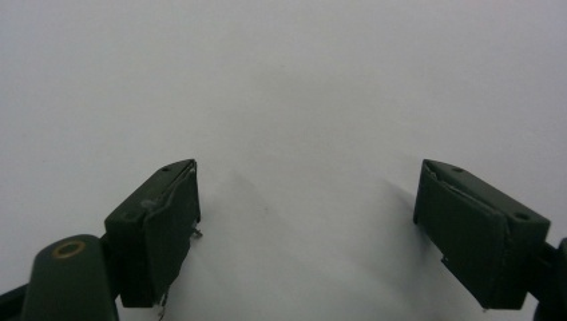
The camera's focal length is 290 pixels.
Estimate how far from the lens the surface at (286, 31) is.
About 6.0 inches from the camera.
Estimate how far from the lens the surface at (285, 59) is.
About 5.6 inches from the camera.
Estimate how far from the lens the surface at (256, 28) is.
About 6.0 inches from the camera.
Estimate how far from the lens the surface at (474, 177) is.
About 3.2 inches from the camera.
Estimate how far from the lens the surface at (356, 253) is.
About 4.1 inches from the camera.
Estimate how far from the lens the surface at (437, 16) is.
About 6.3 inches from the camera.
